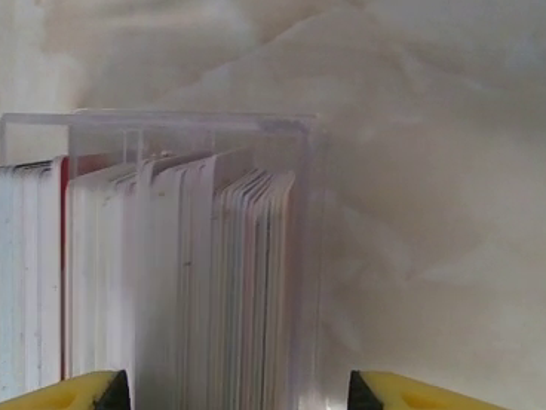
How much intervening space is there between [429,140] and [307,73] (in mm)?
39

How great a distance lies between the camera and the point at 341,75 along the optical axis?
0.160 meters

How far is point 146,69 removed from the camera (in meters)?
0.188

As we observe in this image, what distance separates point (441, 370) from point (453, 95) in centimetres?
7.1

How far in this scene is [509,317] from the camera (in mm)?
149

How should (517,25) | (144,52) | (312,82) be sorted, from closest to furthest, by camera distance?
(517,25) < (312,82) < (144,52)

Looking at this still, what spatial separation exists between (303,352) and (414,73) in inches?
3.33

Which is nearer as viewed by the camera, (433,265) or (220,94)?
(433,265)

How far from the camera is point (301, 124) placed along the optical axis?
0.546ft

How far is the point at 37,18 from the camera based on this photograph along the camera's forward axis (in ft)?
0.679

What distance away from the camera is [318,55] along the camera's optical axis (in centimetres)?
16.3

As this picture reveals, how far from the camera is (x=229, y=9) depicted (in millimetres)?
173

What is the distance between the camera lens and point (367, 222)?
0.162 metres

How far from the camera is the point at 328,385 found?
172mm

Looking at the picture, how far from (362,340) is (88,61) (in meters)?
0.129

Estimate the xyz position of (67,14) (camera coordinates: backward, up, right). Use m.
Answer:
(-0.200, 0.068, -0.073)

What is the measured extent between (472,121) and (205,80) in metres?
0.079

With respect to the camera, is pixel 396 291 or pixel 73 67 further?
pixel 73 67

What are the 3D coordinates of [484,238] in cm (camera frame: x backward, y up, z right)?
(-14.9, -0.8, 5.2)

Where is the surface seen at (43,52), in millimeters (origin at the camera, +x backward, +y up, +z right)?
(-207, 56, -84)

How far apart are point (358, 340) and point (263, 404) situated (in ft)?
0.208

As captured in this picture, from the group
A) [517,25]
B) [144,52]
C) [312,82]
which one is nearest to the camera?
[517,25]

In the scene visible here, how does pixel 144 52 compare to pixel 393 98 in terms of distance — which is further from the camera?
pixel 144 52
